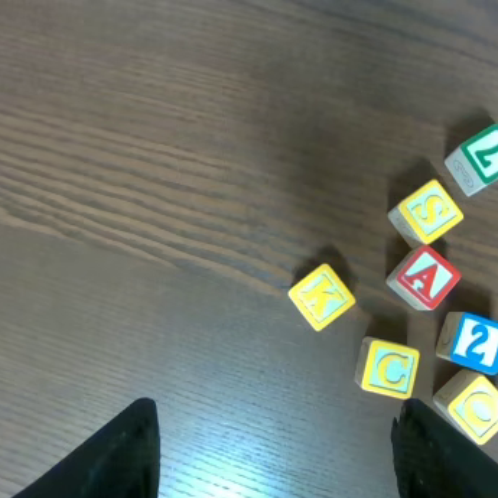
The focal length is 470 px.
What's the fingertip-to-target distance if the target is the yellow cube at (472, 403) in metres? Answer: 0.218
Required end-effector translation to the block at (485, 158) in metres? Answer: right: 0.131, up: 0.003, forward: 0.214
